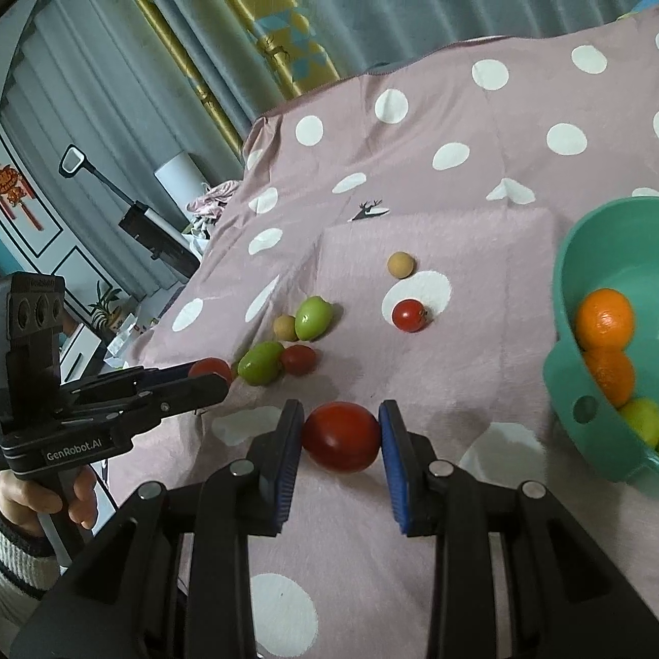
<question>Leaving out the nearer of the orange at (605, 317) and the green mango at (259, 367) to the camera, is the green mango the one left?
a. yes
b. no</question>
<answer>a.</answer>
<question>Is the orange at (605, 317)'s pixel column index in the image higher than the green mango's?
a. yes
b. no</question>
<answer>a.</answer>
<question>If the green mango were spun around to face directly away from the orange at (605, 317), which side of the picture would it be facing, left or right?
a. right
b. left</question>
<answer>b.</answer>
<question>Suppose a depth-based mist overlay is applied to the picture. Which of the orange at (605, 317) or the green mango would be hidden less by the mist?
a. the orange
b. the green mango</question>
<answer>a.</answer>
